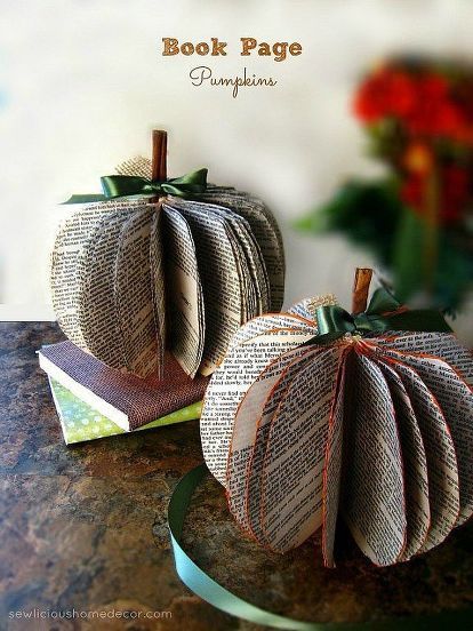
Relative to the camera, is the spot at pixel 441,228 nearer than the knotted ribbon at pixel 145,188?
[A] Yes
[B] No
A
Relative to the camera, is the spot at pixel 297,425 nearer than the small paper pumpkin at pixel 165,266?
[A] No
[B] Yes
B
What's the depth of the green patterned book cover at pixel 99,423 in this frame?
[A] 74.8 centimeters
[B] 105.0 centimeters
A
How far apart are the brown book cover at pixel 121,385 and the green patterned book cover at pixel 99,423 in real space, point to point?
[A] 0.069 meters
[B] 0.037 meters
B
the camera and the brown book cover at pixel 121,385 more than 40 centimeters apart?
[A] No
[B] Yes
B
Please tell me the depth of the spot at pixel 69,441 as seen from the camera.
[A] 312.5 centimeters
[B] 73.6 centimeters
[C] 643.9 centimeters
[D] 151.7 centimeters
B
